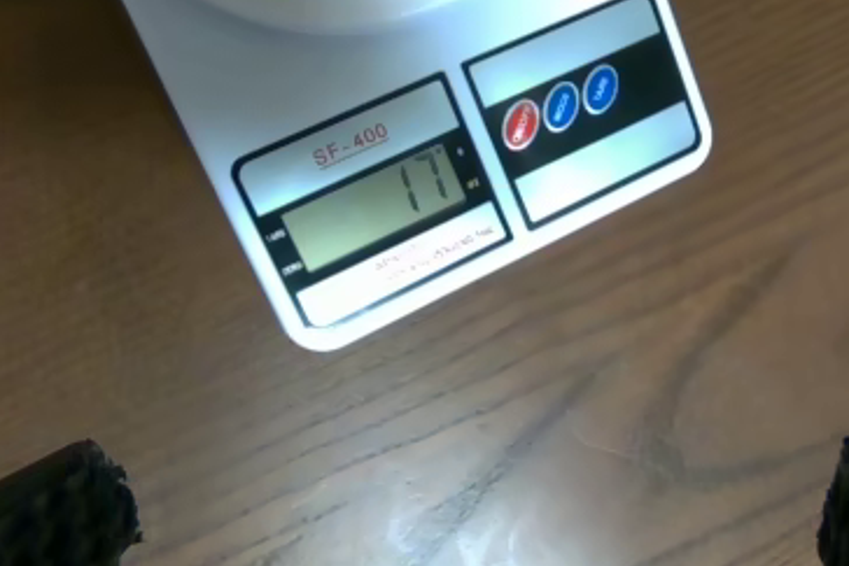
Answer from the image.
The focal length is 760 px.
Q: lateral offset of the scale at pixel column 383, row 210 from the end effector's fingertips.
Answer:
Looks like 2.8 centimeters left.
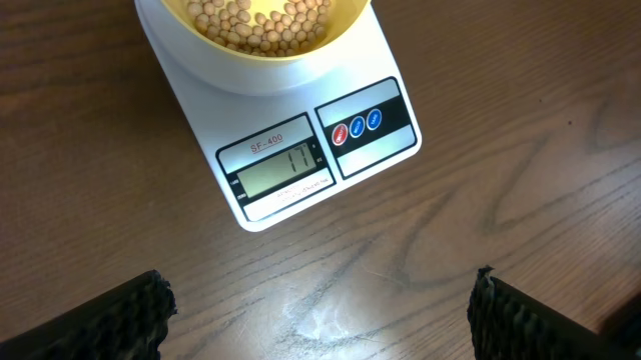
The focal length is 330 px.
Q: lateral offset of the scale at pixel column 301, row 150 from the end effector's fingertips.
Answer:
Looks like 1.4 centimeters left.
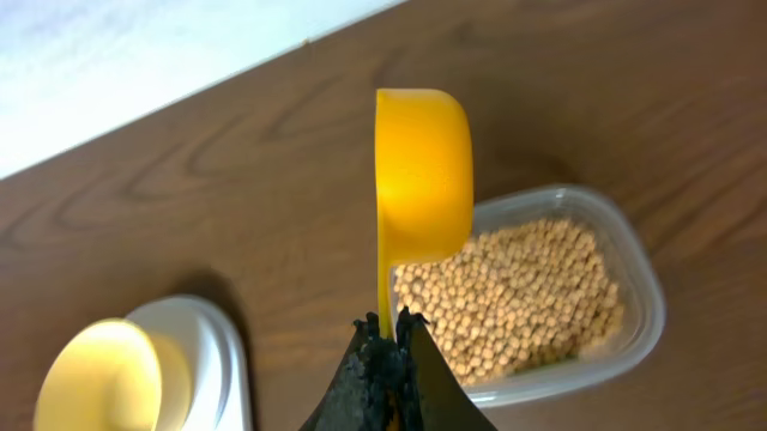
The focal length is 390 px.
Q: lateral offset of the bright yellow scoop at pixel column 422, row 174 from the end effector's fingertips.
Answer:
Looks like 1.1 centimeters right.
